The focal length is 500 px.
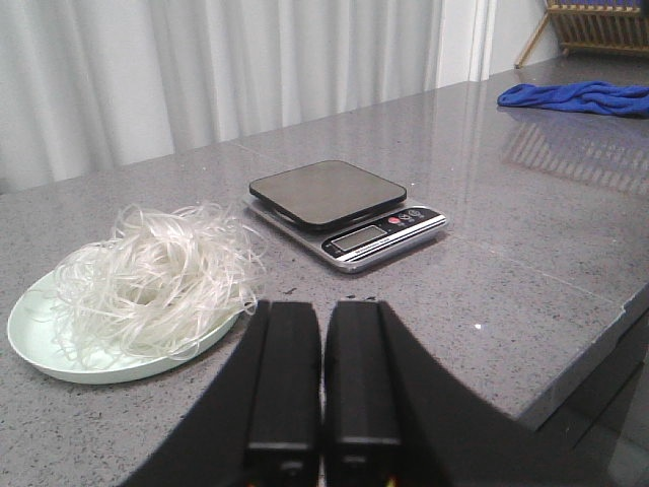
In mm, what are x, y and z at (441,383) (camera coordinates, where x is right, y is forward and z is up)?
(19, 80, -26)

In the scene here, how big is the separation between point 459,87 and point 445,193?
24.36 inches

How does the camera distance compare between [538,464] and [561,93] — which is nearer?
[538,464]

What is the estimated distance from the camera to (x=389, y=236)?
484 millimetres

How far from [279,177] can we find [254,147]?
9.50 inches

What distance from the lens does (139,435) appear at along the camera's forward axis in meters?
0.312

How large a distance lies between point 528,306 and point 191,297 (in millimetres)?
270

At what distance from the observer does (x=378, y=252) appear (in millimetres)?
463

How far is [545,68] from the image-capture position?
4.256 feet

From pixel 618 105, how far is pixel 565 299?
0.640 meters

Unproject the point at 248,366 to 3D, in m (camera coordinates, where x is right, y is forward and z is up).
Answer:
(-0.013, 0.086, -0.025)

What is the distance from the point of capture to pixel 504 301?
0.419m

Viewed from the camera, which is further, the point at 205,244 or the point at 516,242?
the point at 516,242

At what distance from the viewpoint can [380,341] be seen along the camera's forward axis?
99 millimetres

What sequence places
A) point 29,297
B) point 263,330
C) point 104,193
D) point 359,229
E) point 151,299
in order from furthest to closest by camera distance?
point 104,193 > point 359,229 > point 29,297 > point 151,299 > point 263,330

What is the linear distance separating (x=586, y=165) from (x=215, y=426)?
73.0 cm

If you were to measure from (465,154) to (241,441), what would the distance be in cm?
72.5

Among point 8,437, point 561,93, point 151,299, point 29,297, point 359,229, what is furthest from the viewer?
point 561,93

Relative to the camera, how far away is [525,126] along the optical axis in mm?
861

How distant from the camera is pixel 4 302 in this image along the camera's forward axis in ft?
1.463

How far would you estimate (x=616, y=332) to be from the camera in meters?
0.399

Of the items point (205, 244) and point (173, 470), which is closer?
point (173, 470)

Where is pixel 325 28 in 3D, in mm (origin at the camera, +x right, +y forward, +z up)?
(-1, 922, 355)
